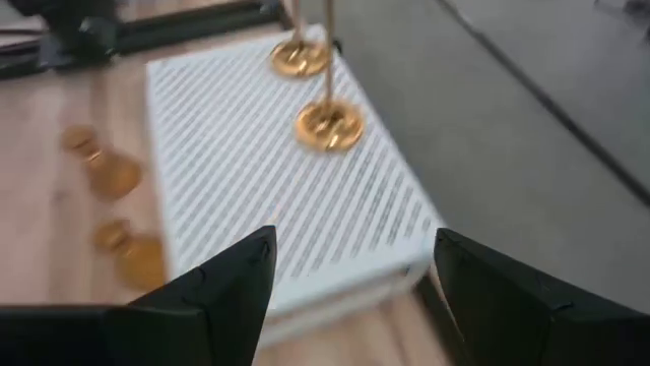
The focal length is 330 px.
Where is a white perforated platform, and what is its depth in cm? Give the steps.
Pixel: (242, 179)
Opposite edges: (161, 200), (395, 148)
Size in the image = sqrt((395 - 161)^2 + (200 - 148)^2) = 240 px
Real size: about 21.7 cm
Distance from the camera = focal length * real size / size in the image = 330 * 21.7 / 240 = 29.8 cm
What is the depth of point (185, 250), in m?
0.260
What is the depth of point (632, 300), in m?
1.204
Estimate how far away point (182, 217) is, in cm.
27.6
